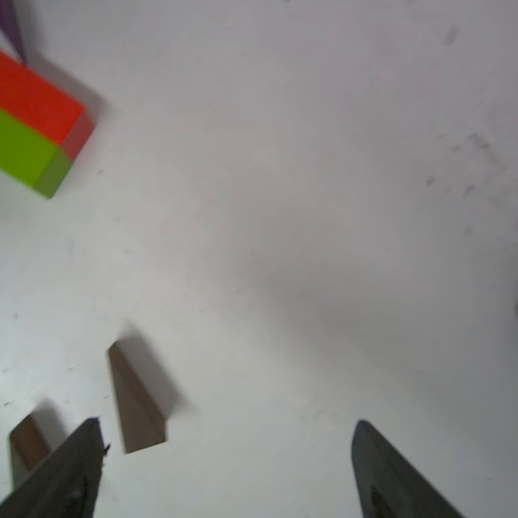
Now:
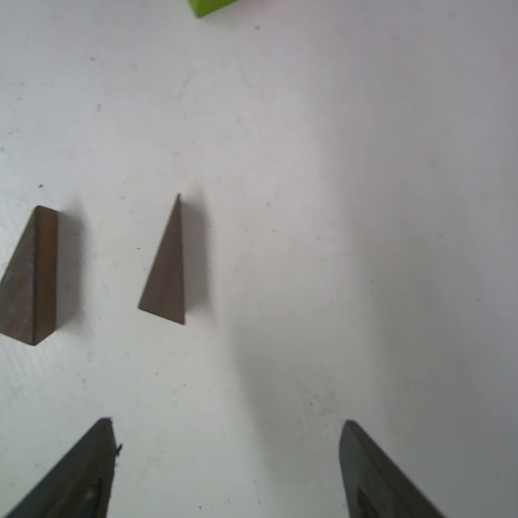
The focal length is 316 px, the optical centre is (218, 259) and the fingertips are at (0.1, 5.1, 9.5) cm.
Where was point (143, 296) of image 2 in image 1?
[124, 442]
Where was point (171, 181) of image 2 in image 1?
[101, 331]
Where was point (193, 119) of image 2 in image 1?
[91, 271]
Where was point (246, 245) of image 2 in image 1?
[185, 336]
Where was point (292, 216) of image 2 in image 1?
[209, 288]
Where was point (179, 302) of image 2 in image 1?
[155, 422]
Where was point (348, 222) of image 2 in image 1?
[256, 260]
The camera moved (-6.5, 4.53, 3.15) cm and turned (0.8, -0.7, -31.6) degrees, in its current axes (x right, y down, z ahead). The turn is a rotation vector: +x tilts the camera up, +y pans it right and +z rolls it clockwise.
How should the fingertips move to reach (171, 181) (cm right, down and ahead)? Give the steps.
Match in image 1: (101, 331)
Lens distortion: small
Without the rotation = (101, 331) rotated by (-0.8, 0.7, 31.6) degrees = (84, 264)
Parallax in x = 84 - 171 = -87 px
Pixels from centre = 84 - 218 = -134 px
Depth = (focal length * move right - pixels from centre * move ahead) / parallax = (316 * (-6.5) - (-134) * 3.15) / (-87) = (-2054 - (-422.1)) / (-87) = -1631.9 / (-87) = 18.8 cm
Right of the camera: about -2.8 cm
Down from the camera: about -4.3 cm
Offset = (right, down, depth) - fingertips = (-2.8, -4.3, 18.8) - (0.1, 5.1, 9.5) = (-2.9, -9.4, 9.3) cm
Is that point where the fingertips would close? no
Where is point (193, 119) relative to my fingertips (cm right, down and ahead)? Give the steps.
Match in image 1: (91, 271)
Lens distortion: small, but non-square pixels can throw off triangulation
Estimated depth: about 19.6 cm
Right of the camera: about -1.6 cm
Down from the camera: about -8.1 cm
Offset = (right, down, depth) - fingertips = (-1.6, -8.1, 19.6) - (0.1, 5.1, 9.5) = (-1.7, -13.2, 10.1) cm
Is that point where the fingertips would close? no
